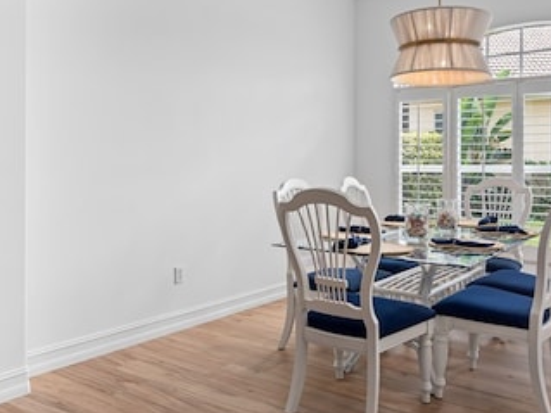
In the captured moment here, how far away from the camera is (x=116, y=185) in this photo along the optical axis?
12.3 feet

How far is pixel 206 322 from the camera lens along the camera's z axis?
439 cm

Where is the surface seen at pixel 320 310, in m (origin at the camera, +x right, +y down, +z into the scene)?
(0.21, 0.48, 2.71)

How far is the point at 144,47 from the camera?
3.86m

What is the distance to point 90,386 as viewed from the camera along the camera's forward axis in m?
3.17

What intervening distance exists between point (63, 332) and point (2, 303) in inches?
24.8

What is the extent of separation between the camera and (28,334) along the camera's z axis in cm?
333

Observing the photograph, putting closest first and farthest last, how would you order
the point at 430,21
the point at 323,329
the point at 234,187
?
the point at 323,329, the point at 430,21, the point at 234,187

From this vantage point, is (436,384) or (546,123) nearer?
(436,384)

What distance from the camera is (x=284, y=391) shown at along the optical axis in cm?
308

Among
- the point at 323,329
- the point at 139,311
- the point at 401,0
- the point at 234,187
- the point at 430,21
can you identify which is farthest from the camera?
the point at 401,0

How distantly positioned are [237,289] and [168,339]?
89 centimetres

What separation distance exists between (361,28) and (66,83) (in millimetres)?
3480

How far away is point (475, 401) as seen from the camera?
9.61ft

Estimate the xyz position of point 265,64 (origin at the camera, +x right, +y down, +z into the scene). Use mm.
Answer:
(-86, -1222, 4895)

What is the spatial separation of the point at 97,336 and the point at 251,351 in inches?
37.7

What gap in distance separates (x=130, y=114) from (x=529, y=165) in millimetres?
3349

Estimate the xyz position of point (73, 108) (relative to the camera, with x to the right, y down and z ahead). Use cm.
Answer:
(-121, -60, 346)

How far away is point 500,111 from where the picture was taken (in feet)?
16.6

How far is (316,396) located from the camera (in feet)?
9.86

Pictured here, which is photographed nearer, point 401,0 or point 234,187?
point 234,187

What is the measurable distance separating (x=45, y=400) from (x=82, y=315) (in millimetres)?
692

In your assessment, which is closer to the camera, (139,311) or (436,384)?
(436,384)
